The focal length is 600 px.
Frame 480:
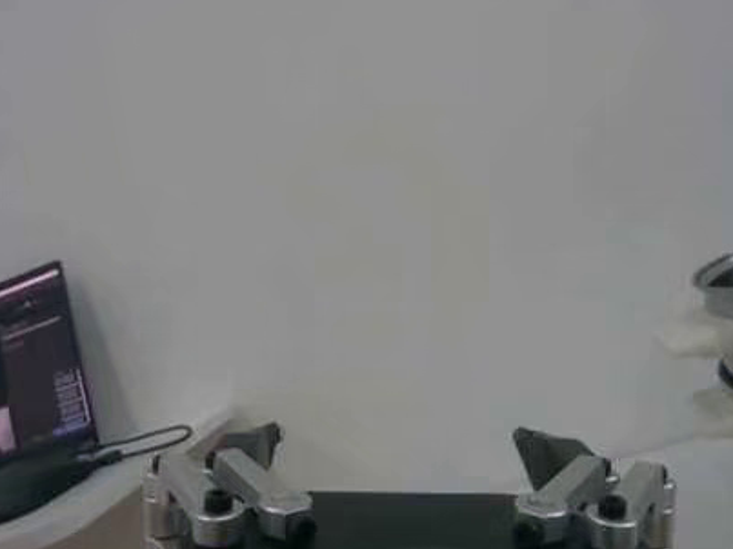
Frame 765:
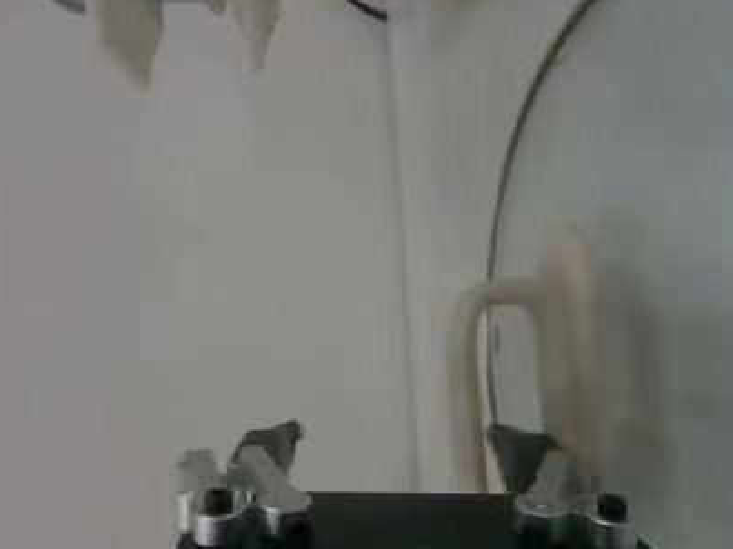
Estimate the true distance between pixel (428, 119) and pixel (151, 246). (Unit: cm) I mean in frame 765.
approx. 27.7 cm
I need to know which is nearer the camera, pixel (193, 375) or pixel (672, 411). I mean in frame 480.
pixel (672, 411)
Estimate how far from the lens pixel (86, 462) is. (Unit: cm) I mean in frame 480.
approx. 63.6 cm
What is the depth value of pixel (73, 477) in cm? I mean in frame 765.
approx. 53.4 cm
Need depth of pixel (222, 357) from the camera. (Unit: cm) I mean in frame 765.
approx. 55.3 cm
